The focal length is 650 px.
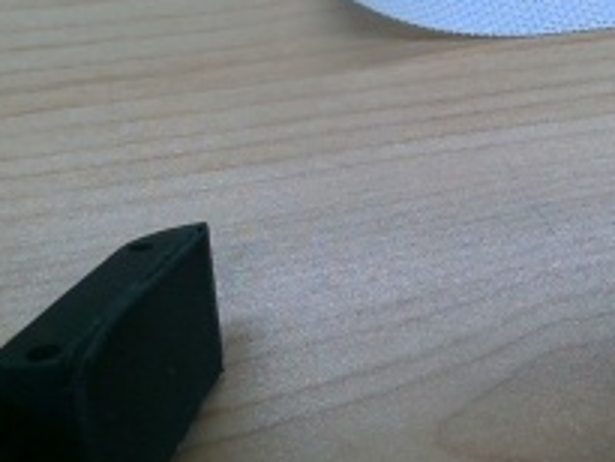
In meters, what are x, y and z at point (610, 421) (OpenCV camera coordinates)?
(0.047, 0.030, 0.096)

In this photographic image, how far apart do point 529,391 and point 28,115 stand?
10.5 centimetres

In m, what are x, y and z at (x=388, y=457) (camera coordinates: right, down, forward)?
(0.012, 0.034, 0.097)

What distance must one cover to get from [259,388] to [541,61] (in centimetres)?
8.7

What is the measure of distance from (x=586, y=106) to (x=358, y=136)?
47mm

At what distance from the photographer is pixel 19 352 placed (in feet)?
0.22

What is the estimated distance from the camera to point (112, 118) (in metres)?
0.13

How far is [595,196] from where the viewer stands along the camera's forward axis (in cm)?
11.5

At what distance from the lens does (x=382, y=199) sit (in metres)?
0.12

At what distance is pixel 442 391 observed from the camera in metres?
0.10

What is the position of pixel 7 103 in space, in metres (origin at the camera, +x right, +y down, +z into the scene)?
(-0.057, -0.025, 0.135)

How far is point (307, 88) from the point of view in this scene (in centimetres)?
13.2

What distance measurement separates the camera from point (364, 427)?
100mm

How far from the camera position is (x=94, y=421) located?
66mm

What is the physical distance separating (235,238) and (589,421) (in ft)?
0.22

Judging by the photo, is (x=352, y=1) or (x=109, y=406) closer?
(x=109, y=406)

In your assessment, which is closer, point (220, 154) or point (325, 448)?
point (325, 448)

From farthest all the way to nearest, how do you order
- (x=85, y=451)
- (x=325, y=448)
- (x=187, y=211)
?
(x=187, y=211) → (x=325, y=448) → (x=85, y=451)

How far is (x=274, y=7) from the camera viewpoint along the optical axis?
0.14 meters

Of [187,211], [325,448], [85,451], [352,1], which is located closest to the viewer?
[85,451]

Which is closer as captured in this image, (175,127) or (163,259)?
(163,259)

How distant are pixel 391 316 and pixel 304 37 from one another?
6.5 cm
